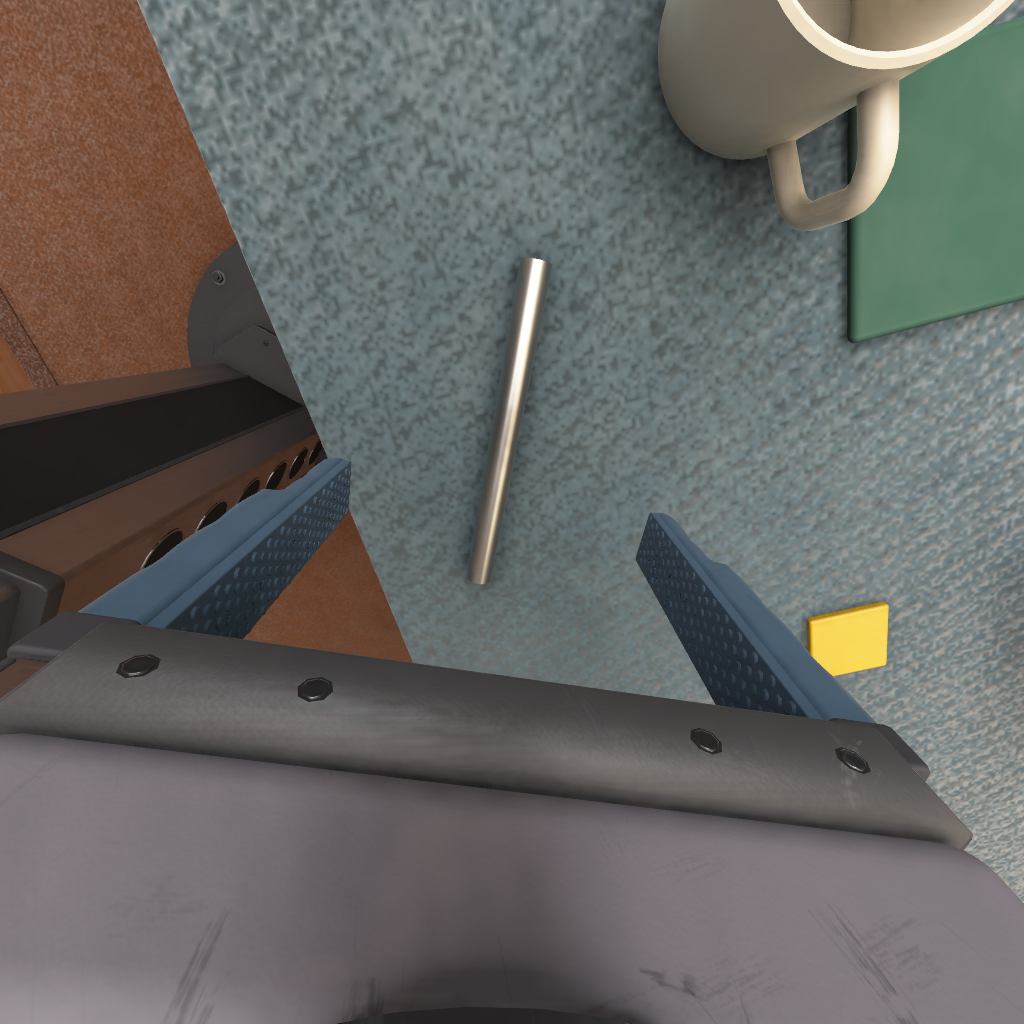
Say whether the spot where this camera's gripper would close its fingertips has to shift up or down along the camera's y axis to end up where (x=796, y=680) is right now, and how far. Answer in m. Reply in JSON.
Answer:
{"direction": "down", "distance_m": 0.039}

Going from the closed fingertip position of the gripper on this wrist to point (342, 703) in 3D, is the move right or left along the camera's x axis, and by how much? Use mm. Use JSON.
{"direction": "left", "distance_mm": 18}

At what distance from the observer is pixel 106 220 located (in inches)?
34.78

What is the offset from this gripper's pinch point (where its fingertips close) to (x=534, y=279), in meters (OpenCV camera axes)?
(0.016, -0.113, 0.022)

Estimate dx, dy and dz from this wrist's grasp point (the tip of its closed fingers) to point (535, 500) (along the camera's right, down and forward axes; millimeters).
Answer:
(20, -7, 81)

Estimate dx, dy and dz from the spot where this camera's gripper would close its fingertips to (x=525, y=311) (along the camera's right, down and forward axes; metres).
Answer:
(0.012, -0.099, 0.028)

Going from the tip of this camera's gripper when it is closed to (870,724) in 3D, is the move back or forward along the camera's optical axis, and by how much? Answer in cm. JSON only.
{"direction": "back", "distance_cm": 11.0}

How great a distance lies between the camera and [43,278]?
3.007 feet

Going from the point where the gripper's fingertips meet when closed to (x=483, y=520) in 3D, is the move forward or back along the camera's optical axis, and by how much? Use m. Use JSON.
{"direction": "forward", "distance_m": 0.069}

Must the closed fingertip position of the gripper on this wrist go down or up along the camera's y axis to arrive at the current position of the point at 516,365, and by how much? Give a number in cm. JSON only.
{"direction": "up", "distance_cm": 7.5}

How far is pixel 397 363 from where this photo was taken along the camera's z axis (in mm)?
259

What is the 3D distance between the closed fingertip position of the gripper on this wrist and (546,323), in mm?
112

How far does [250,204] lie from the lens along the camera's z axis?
231 mm

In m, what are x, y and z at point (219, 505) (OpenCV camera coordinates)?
(-0.342, -0.008, 0.556)

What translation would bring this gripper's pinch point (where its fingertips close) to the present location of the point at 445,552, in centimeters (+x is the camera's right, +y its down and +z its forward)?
(-3.7, 2.6, 9.3)

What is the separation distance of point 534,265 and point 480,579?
0.570 ft

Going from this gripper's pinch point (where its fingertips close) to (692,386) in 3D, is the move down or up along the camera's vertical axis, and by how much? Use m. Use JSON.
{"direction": "up", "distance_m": 0.070}

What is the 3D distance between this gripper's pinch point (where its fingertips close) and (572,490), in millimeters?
91
